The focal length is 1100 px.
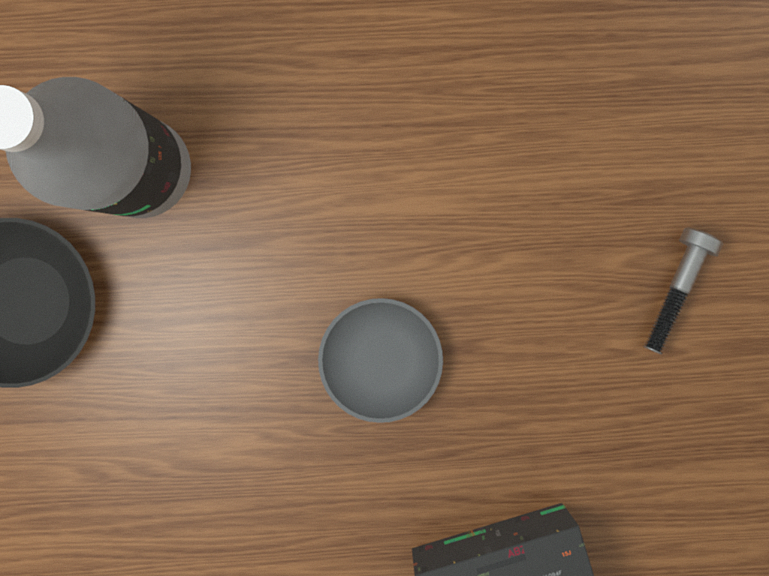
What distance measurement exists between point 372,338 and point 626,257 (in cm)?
20.1

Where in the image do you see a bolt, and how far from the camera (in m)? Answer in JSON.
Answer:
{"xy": [683, 283], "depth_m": 0.806}

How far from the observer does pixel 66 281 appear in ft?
2.698

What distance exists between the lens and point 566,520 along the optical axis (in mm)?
781

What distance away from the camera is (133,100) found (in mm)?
824

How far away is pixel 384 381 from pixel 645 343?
0.643 feet

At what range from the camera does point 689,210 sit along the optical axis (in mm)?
827

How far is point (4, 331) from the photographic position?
82.5cm

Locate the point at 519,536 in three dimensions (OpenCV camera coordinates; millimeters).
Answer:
(95, 176, 778)

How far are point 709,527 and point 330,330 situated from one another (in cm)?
32.5

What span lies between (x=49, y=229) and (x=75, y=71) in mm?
126

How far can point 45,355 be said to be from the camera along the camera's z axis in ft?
2.680

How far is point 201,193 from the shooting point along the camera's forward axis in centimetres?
82.6

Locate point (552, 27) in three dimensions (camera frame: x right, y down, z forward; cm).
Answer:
(12.6, -19.5, 82.3)

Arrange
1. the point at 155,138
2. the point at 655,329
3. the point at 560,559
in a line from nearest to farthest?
the point at 155,138, the point at 560,559, the point at 655,329

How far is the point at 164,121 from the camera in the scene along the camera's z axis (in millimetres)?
824

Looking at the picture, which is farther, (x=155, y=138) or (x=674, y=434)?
(x=674, y=434)
